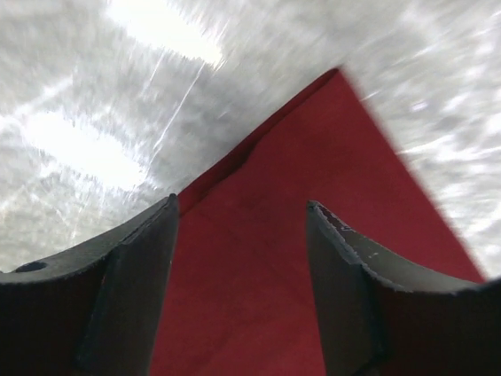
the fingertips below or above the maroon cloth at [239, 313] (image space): above
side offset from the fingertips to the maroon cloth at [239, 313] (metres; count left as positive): +0.005
